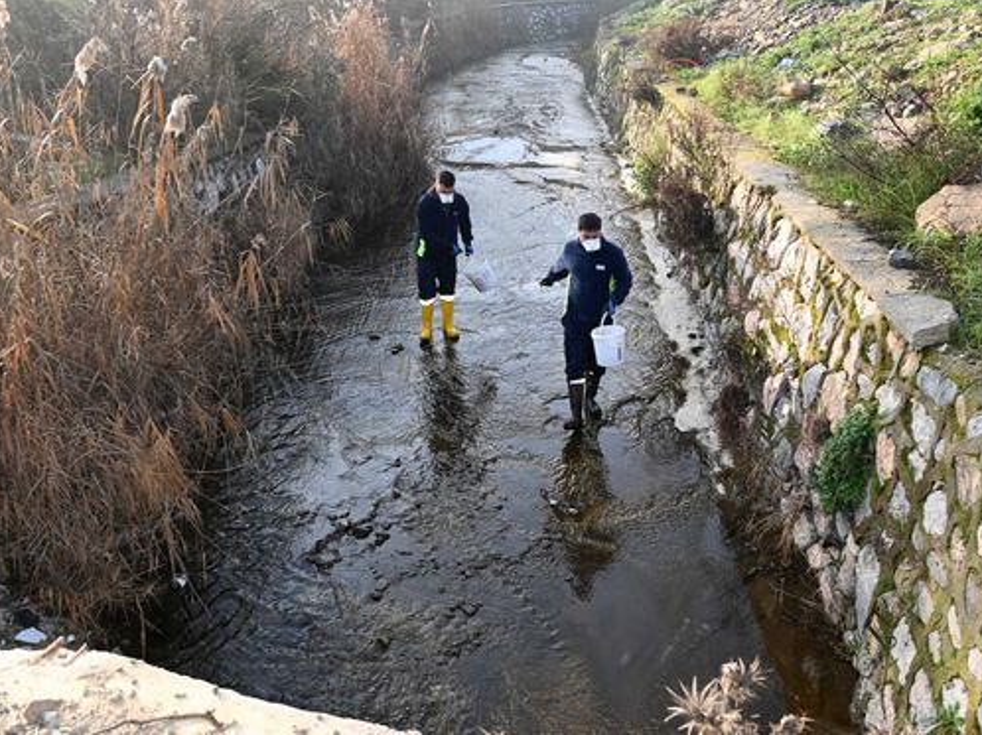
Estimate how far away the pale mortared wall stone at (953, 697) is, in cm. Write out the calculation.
Edges: (958, 678), (958, 715)
True size ~ 14.4 cm
Size in pixels = 715 - 678 = 37 px
Focal length ~ 950 px
Distance = focal length * true size / size in pixels = 950 * 14.4 / 37 = 369.7 cm
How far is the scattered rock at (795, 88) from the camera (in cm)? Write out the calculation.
Edges: (777, 90), (814, 89)
True size ~ 35.8 cm
Size in pixels = sqrt((814 - 777)**2 + (90 - 89)**2) = 37 px
Distance = focal length * true size / size in pixels = 950 * 35.8 / 37 = 919.2 cm
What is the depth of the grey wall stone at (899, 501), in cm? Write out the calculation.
Edges: (903, 483), (892, 518)
True size ~ 16.8 cm
Size in pixels = sqrt((903 - 892)**2 + (518 - 483)**2) = 37 px
Distance = focal length * true size / size in pixels = 950 * 16.8 / 37 = 431.4 cm
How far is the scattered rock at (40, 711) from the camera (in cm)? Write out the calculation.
Edges: (23, 713), (58, 713)
True size ~ 10.1 cm
Size in pixels = 58 - 23 = 35 px
Distance = focal length * true size / size in pixels = 950 * 10.1 / 35 = 274.1 cm
